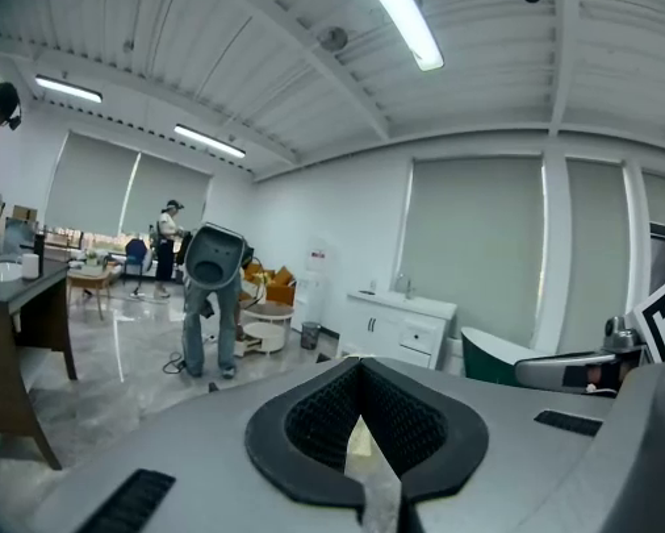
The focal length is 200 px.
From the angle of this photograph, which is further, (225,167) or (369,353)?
(225,167)

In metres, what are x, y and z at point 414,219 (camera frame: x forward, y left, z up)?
(2.186, -0.965, 0.563)

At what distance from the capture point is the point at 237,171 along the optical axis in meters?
4.153

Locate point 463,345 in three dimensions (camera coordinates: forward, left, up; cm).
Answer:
(124.4, -96.0, -60.1)

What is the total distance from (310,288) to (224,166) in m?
3.552

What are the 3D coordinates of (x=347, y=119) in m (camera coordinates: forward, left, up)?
(2.191, -0.157, 1.891)

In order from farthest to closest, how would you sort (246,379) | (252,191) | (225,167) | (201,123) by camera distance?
(252,191) → (225,167) → (201,123) → (246,379)

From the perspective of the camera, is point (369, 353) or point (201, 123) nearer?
point (369, 353)

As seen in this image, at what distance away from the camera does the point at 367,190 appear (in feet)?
8.387

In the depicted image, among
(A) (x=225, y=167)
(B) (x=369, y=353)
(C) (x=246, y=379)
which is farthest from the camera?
(A) (x=225, y=167)

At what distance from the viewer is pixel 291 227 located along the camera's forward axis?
3.476 metres

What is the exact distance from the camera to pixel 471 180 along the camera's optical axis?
1.788 metres

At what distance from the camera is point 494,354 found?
100.9cm

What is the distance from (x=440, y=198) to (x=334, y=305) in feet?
6.298

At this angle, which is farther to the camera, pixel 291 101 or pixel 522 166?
pixel 291 101

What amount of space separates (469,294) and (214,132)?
434.9 centimetres

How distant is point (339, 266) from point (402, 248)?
0.891 m

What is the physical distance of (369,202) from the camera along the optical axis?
251.3cm

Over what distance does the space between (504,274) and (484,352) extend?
1.019m

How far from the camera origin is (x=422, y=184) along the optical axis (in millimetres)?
2153

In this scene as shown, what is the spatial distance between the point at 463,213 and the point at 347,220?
1.483 meters

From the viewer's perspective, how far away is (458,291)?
5.960 ft

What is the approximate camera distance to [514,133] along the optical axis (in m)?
1.405
